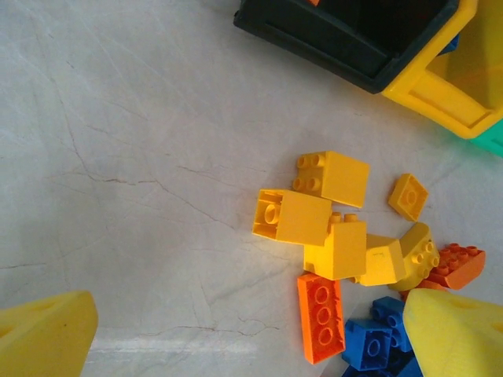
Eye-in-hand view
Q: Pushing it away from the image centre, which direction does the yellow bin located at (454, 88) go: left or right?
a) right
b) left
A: a) right
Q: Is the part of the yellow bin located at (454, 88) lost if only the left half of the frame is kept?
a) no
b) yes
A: b) yes
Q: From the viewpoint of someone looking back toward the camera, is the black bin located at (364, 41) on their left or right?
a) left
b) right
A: a) left
